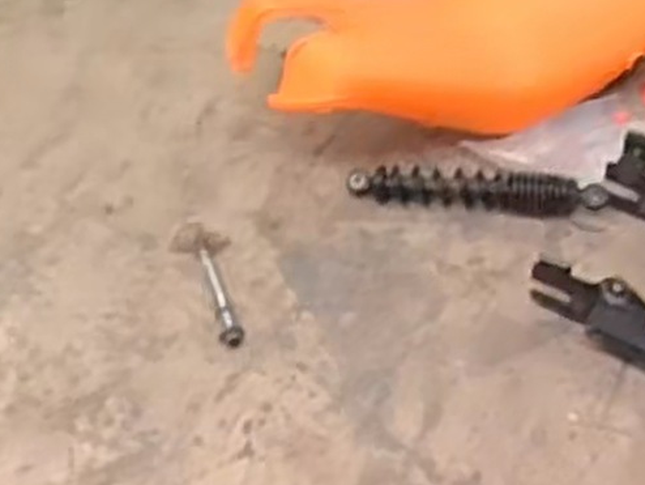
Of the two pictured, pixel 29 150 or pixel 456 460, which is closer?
pixel 456 460

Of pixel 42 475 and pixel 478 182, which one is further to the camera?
pixel 478 182

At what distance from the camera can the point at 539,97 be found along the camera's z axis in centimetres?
124.0

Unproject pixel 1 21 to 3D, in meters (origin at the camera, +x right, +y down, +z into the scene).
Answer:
(-0.454, -0.313, 1.522)

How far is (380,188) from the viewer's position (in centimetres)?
120.3

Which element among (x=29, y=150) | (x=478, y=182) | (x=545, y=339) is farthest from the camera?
(x=29, y=150)

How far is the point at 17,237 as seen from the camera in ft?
3.93

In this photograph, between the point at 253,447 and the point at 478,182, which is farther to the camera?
the point at 478,182

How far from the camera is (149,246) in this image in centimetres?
117.2

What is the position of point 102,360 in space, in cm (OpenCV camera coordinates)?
(-22.0, 11.8, 106.3)

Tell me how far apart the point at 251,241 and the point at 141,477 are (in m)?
0.31

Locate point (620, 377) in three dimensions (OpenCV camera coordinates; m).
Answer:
(0.299, 0.135, 1.025)

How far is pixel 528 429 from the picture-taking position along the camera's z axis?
38.44 inches

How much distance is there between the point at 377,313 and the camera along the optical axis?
1.09 m

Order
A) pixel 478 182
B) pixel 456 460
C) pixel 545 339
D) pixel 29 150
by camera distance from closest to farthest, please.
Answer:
pixel 456 460, pixel 545 339, pixel 478 182, pixel 29 150

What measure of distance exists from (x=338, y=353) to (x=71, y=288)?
0.30 meters

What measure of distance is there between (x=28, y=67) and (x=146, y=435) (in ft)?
2.16

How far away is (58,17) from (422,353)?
80.7cm

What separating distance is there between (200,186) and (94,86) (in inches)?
10.48

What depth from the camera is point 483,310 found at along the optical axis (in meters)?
1.08

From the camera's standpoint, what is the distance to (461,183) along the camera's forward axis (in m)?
1.18

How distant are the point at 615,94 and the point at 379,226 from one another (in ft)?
1.26

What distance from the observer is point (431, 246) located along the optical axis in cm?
115.8
